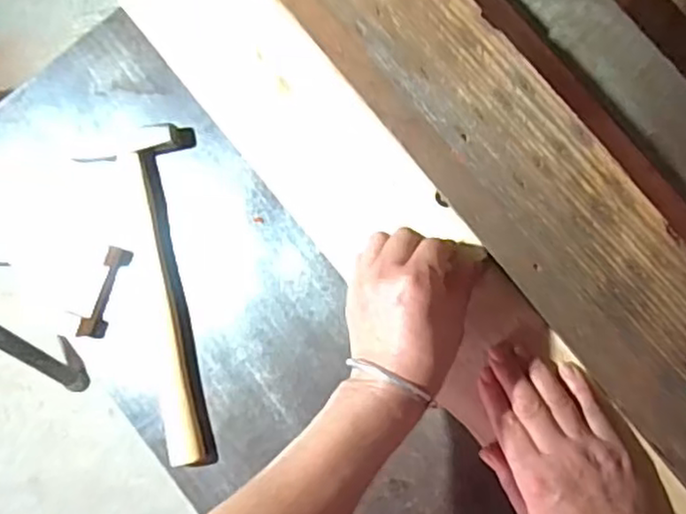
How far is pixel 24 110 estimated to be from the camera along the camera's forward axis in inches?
25.64

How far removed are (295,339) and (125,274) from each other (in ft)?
0.500

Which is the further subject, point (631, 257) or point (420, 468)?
point (420, 468)

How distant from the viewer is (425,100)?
1.672ft

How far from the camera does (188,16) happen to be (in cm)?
60.7

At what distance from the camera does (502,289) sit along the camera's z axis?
509 millimetres

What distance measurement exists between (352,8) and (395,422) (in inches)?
12.39

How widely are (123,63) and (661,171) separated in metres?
0.471

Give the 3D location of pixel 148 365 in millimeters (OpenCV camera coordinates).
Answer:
(-153, 90, 602)

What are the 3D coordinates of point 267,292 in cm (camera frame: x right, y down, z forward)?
(-5.7, 2.9, 58.5)

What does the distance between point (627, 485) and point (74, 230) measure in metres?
0.485

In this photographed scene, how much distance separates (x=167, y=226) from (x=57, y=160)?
0.110 meters

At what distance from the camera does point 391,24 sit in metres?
0.521

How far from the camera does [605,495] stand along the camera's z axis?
0.452m

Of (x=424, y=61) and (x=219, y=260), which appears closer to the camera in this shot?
(x=424, y=61)

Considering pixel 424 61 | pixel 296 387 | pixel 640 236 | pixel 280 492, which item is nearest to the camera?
pixel 280 492

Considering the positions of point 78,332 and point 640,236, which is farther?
point 78,332

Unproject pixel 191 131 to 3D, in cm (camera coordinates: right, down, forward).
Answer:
(-12.2, -10.7, 61.3)

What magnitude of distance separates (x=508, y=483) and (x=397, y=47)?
343 mm

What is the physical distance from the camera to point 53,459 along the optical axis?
1.422 meters

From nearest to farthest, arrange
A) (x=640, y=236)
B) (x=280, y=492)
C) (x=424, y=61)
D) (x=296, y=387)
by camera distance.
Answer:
(x=280, y=492) < (x=640, y=236) < (x=424, y=61) < (x=296, y=387)

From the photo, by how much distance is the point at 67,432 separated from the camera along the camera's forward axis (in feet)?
4.657

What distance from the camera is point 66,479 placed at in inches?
55.70
